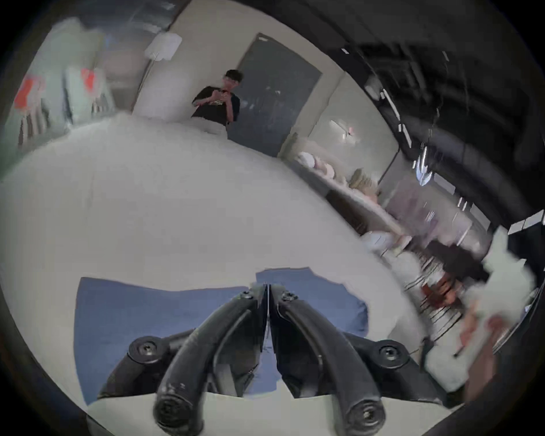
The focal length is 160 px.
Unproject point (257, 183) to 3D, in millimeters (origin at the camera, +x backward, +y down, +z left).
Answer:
(-653, -142, 62)

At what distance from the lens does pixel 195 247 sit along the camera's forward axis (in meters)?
0.250

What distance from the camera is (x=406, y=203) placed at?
5.515m

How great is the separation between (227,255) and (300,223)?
1.065ft

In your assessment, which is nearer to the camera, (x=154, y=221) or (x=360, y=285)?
(x=154, y=221)

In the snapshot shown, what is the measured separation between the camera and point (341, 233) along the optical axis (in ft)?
2.266

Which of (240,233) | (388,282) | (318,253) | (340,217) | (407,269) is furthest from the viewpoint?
(407,269)

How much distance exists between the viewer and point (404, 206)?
5.593 meters

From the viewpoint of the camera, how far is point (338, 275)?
396 millimetres

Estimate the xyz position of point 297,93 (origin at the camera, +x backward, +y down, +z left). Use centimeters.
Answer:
(-244.2, -230.5, -46.5)

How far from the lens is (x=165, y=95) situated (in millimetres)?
1640

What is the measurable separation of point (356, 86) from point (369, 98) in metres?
0.538

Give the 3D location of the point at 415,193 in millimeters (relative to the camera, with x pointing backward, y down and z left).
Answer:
(-5134, -1040, -6063)

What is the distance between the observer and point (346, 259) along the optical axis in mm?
505

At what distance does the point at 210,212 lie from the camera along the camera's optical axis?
346mm

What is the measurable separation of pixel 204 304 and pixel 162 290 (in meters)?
0.056

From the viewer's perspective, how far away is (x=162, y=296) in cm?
15.5

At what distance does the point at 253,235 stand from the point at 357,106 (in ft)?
13.834

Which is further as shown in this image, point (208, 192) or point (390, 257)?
point (390, 257)

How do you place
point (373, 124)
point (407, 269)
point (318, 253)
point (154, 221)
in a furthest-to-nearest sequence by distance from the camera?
point (373, 124)
point (407, 269)
point (318, 253)
point (154, 221)

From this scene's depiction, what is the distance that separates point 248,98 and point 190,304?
9.817ft

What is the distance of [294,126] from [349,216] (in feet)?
6.995

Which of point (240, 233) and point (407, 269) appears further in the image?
point (407, 269)
